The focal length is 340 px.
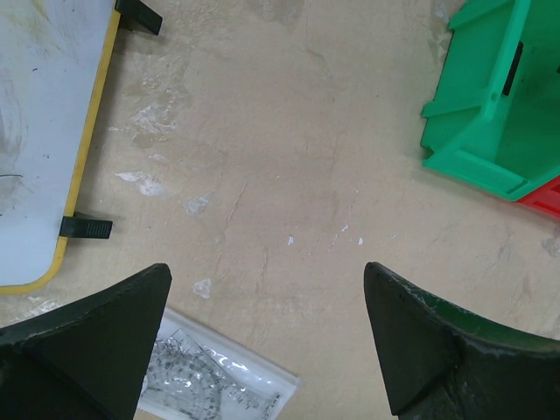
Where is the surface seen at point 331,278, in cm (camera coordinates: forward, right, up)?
(32.2, 4.4, -6.2)

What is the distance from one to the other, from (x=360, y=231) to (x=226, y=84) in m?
0.179

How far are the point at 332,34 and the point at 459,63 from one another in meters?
0.122

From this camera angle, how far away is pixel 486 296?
0.390m

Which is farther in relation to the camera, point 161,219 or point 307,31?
point 307,31

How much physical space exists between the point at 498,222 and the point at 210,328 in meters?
0.331

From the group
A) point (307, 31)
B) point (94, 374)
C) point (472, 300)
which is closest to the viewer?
point (94, 374)

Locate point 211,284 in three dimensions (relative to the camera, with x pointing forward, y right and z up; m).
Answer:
(0.286, -0.061, -0.060)

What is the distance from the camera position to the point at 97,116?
246 millimetres

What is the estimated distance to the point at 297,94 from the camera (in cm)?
29.2

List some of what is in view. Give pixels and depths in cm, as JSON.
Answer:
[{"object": "worktop", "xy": [289, 157], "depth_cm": 29.6}]

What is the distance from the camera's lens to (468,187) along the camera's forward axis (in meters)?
0.363

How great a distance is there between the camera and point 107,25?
0.218m

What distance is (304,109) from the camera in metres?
0.295

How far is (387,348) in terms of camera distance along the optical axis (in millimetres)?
116

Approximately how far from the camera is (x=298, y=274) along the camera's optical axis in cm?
31.0

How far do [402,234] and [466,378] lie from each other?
0.288 metres

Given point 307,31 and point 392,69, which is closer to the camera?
point 307,31
